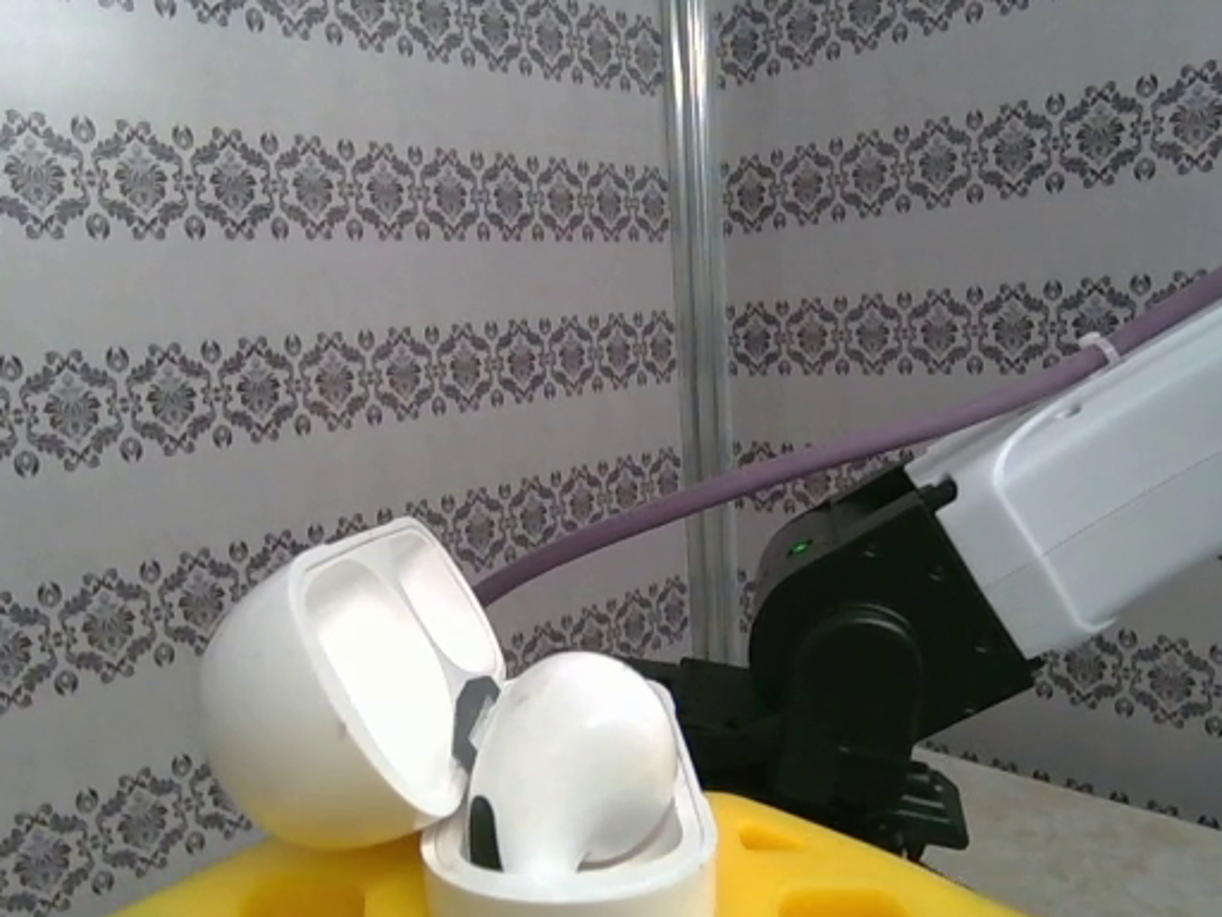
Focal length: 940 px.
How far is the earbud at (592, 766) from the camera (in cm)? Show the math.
Real span: about 1.5 cm
Opposite edges: (476, 761), (677, 771)
Span in pixels = sqrt((677 - 476)^2 + (771 - 761)^2) = 201 px
Depth = focal length * real span / span in pixels = 940 * 1.5 / 201 = 7.0 cm
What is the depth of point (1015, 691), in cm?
24.2
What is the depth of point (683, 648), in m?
0.978
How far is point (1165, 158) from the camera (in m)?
0.638
